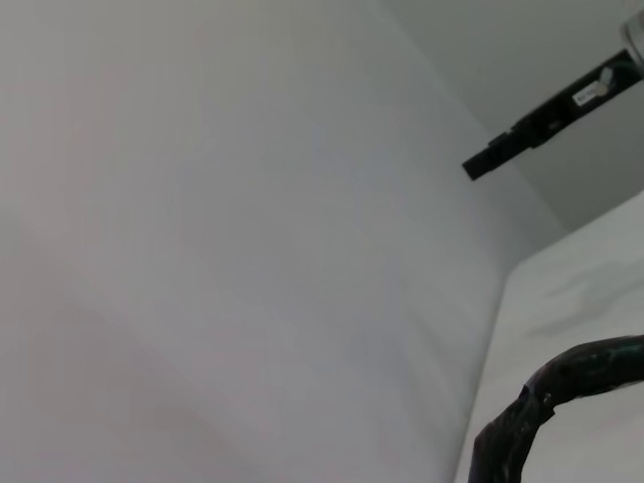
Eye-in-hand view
How far is the surface at (634, 278) from the surface at (378, 437)? Round it.
28 cm.
Tell me how far into the scene the surface at (631, 195) sits, measured from the camera. Round it.
86 cm.
distance camera the surface at (378, 437)
Round it.
48 cm.
Tell me the distance from the camera to the surface at (171, 220). Round it.
43 cm.
Which is further off, the surface at (634, 278) or the surface at (293, 429)?
The surface at (634, 278).
Quick check: how far is the surface at (171, 220) from the surface at (18, 287)? Round it.
12 cm.
